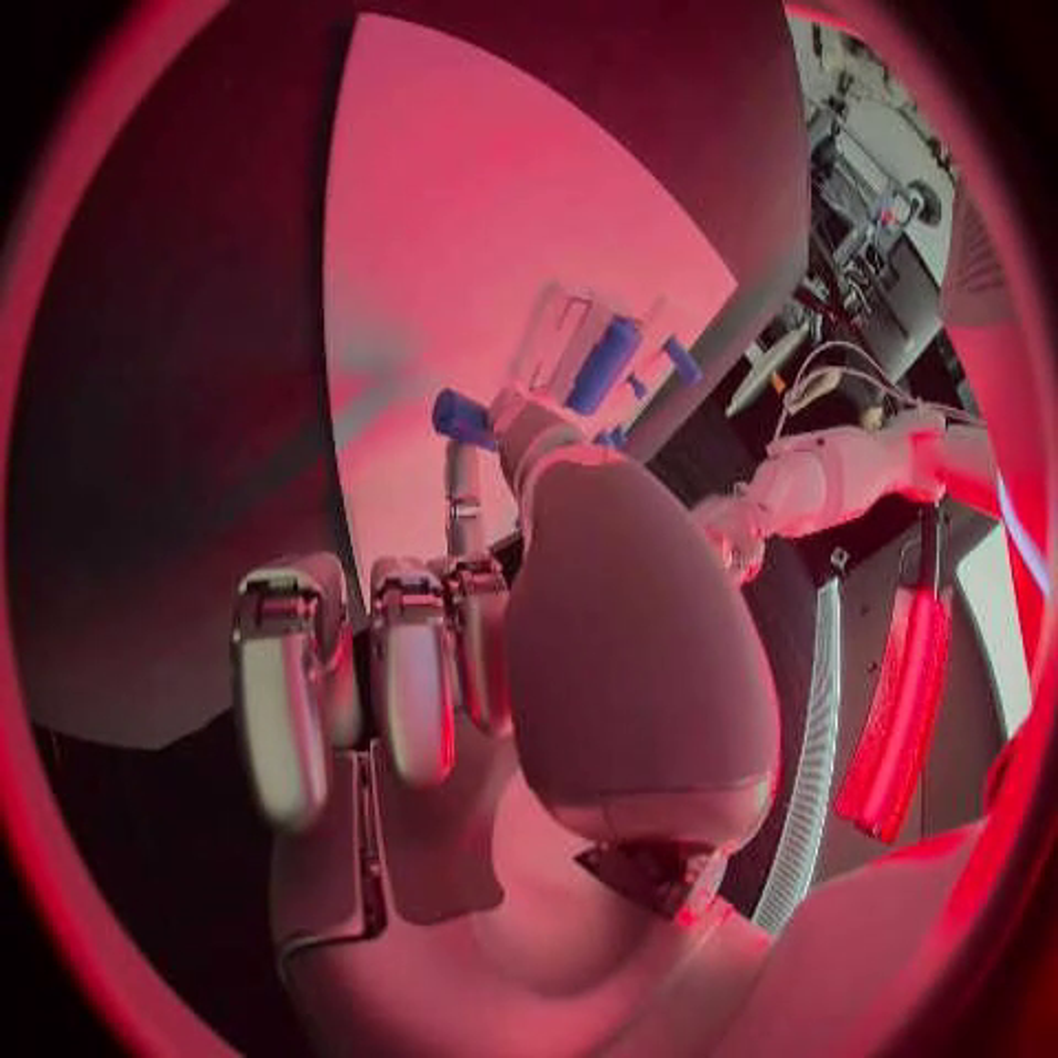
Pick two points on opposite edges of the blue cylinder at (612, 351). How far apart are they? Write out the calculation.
Actual span ≈ 6.3 cm
Edge pixels: (578, 410), (632, 319)
Apparent span = √((632 - 578)² + (410 - 319)²) = 106 px
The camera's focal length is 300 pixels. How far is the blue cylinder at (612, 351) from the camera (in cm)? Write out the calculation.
Distance from the camera = focal length · actual span / apparent span = 300 · 6.3 / 106 = 17.8 cm
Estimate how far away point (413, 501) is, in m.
0.21
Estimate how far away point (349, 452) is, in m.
0.14
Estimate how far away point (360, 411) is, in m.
0.13
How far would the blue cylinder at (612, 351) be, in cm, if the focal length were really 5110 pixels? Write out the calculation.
Distance from the camera = focal length · actual span / apparent span = 5110 · 6.3 / 106 = 303.7 cm
